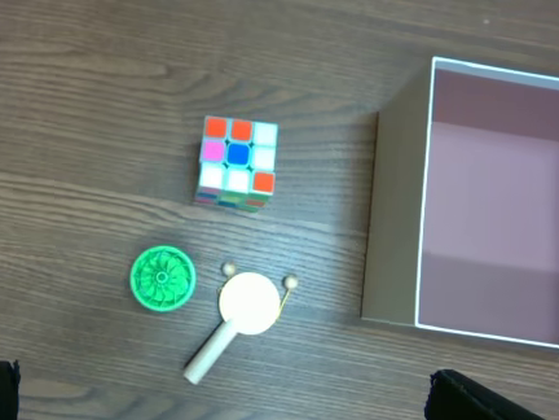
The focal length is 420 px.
If the green round toy were slid sideways to the farther side edge of the photo, which edge would it reach, right or left? -> right
Pushing it toward the image centre, which direction does the green round toy go: right or left? -> right
If the items were listed from top to bottom as they appear in the image, would the wooden handle come after the green round toy? -> yes
